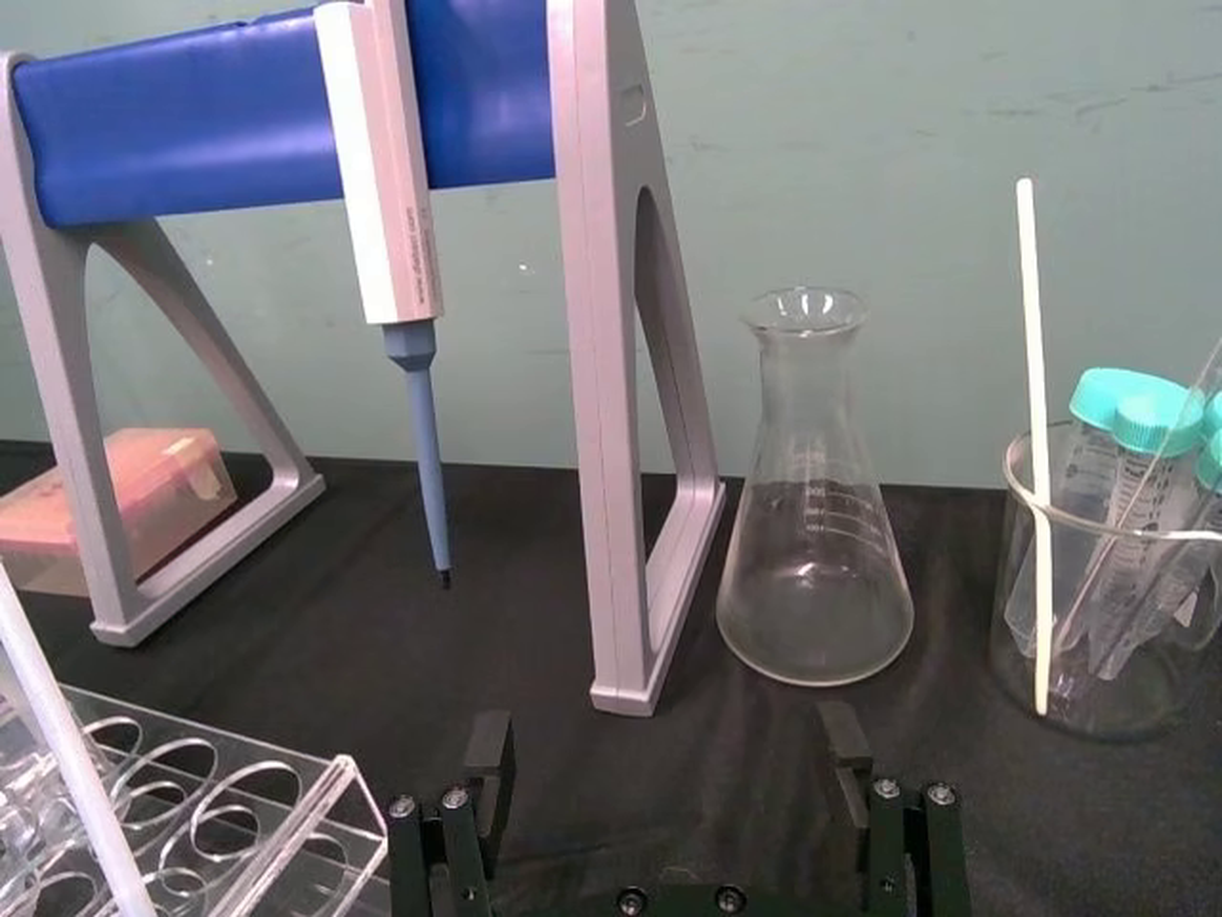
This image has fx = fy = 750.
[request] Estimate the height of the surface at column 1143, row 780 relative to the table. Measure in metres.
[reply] 0.00 meters
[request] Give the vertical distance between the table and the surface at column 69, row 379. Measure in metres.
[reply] 0.14 meters
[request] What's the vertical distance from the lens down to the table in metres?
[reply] 0.24 meters
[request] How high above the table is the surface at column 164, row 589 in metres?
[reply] 0.02 meters
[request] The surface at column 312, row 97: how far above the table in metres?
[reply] 0.24 meters
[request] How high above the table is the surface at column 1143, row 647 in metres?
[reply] 0.04 meters
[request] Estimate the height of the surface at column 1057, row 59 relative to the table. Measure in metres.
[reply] 0.19 meters
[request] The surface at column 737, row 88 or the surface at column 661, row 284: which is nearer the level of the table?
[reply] the surface at column 661, row 284
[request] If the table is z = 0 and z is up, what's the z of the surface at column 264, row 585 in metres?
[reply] 0.00 meters
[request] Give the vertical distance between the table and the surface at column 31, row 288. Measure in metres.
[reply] 0.18 meters
